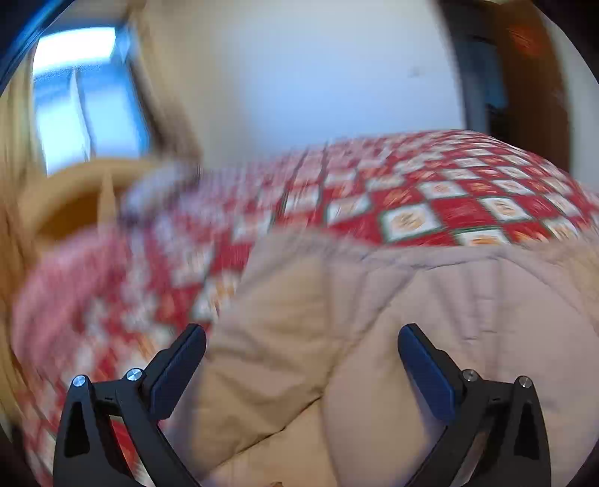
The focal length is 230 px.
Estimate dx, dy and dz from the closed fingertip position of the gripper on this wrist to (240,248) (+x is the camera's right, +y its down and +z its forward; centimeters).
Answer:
(-10.5, -5.2, 25.9)

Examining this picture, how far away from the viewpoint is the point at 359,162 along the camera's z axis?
67.0cm

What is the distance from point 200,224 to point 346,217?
0.395 meters

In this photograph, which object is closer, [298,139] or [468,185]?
[468,185]

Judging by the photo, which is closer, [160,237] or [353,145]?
[160,237]

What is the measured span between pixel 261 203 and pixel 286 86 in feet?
5.330

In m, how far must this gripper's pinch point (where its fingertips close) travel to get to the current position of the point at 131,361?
0.268

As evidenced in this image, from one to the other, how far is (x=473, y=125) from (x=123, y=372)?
14.855ft

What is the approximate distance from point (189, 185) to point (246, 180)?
52.1 cm

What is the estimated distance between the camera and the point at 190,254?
0.426 meters

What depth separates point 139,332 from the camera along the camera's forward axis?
27.7cm

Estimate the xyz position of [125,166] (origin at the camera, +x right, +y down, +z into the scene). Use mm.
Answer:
(-1043, -545, 991)

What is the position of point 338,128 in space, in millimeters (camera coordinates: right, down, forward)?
(313, -1105, 1729)

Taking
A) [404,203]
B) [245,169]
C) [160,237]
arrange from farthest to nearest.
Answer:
[245,169], [160,237], [404,203]

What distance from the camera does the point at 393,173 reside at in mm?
515

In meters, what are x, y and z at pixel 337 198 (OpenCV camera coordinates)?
(0.074, -0.124, 0.468)

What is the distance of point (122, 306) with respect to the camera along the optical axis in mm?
355

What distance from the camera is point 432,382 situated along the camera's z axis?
0.068 meters

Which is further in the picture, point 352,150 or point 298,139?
point 298,139

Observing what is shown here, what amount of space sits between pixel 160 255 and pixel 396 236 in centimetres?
51.4

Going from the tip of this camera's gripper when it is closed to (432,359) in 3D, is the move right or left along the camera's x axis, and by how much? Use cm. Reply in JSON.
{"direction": "right", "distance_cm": 5.1}

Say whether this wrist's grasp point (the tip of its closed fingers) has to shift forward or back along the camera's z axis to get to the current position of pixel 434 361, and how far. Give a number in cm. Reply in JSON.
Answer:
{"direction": "back", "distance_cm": 5.9}

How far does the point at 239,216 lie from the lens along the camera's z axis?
0.526 meters

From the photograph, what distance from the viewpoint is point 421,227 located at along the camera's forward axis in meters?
0.300

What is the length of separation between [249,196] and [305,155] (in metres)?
0.479

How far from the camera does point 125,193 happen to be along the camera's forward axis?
1.006 m

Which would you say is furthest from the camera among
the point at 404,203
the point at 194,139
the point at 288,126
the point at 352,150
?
the point at 288,126
